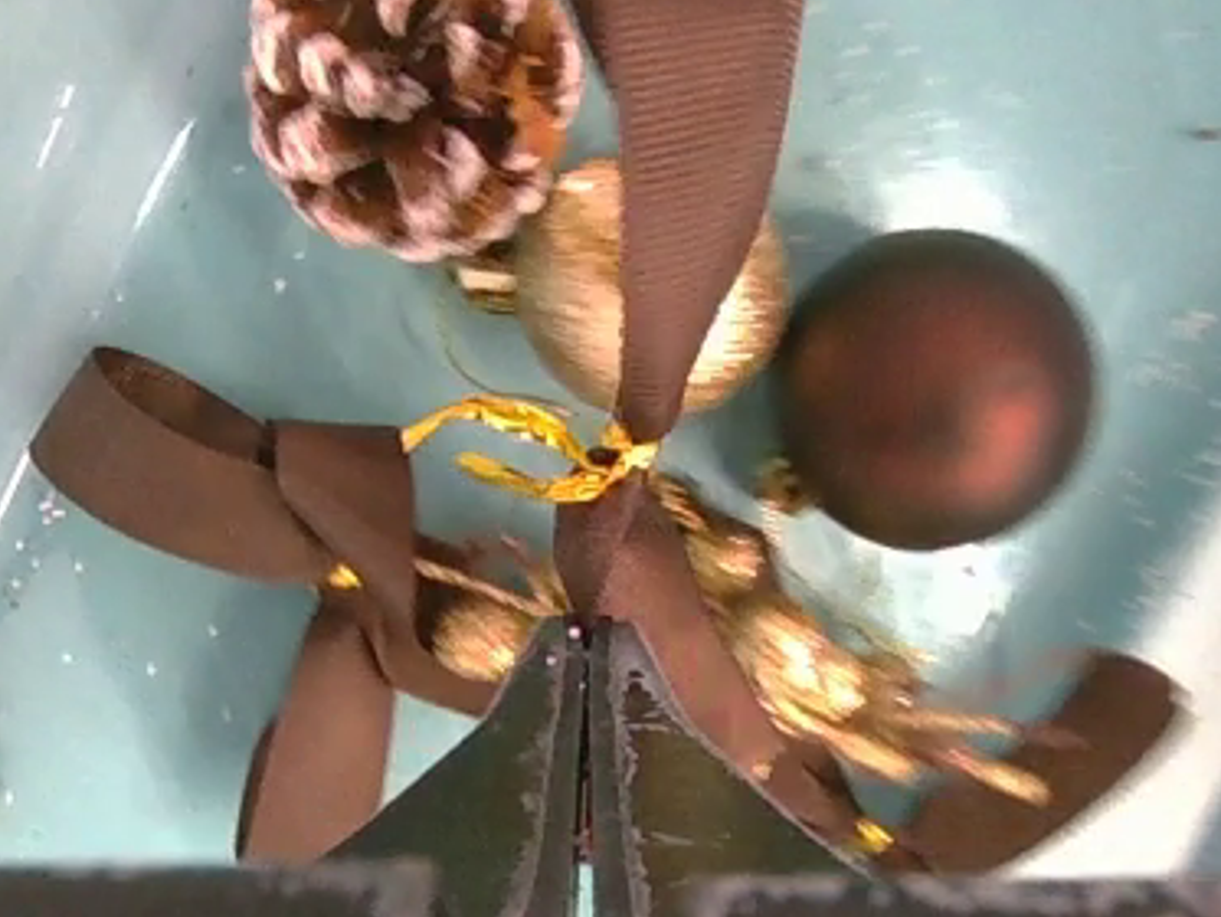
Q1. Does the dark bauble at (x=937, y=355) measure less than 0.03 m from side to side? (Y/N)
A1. N

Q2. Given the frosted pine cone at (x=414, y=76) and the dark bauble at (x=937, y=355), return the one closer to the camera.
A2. frosted pine cone

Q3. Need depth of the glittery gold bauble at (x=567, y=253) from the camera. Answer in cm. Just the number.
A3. 17.0

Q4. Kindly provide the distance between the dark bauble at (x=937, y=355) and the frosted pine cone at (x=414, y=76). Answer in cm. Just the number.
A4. 7.8

